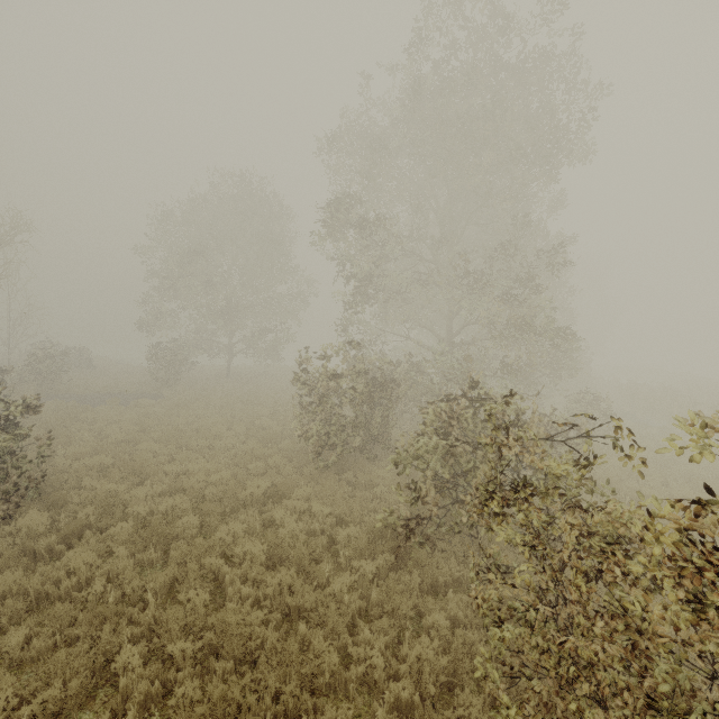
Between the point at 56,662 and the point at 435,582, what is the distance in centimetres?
566

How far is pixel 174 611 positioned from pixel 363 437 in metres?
7.39

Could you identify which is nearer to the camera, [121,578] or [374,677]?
[374,677]

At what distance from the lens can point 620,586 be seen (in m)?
2.61

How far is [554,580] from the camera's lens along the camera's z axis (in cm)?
362

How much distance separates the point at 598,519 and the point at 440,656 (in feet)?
10.7

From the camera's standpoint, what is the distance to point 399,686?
4.47m

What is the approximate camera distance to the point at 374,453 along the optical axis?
12945 mm

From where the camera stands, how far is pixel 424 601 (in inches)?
248

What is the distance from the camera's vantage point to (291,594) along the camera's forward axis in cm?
611

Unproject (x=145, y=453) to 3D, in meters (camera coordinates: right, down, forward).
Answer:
(-6.78, 2.97, 11.38)

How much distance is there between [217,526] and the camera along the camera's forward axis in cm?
805

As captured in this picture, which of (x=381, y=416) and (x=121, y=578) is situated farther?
(x=381, y=416)

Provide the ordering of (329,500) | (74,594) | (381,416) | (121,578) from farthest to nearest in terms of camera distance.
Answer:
(381,416)
(329,500)
(121,578)
(74,594)

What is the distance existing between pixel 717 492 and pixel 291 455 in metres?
13.7

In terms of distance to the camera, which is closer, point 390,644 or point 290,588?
point 390,644

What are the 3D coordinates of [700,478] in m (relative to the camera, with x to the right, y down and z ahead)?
(11.66, 4.05, 12.30)

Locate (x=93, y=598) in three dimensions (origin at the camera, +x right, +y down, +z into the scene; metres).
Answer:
(-4.37, 3.92, 5.91)

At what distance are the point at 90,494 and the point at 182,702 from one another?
6420mm

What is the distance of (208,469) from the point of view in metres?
10.8

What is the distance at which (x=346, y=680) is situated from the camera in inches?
188

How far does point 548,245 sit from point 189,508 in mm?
21057

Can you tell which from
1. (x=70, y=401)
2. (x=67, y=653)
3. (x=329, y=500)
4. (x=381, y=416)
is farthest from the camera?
(x=70, y=401)
